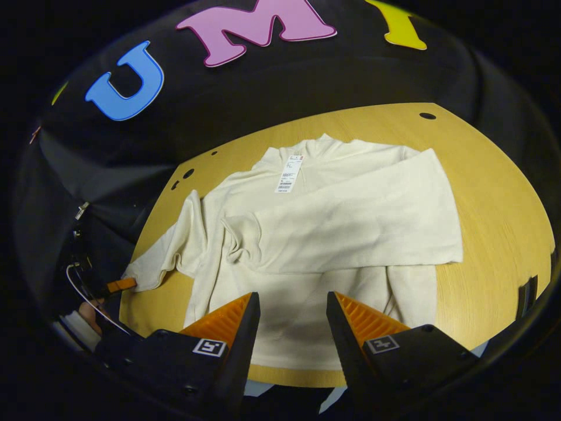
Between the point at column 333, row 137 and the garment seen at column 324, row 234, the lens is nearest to the garment seen at column 324, row 234.
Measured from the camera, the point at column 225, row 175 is 50.7 cm away.
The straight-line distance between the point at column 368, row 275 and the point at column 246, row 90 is 59.2 cm.
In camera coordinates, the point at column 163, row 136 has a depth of 52.2 cm.
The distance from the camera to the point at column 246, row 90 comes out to 44.4 cm.
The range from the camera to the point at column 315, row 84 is 44.7 cm.
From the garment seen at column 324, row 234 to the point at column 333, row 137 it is 32.3 cm.
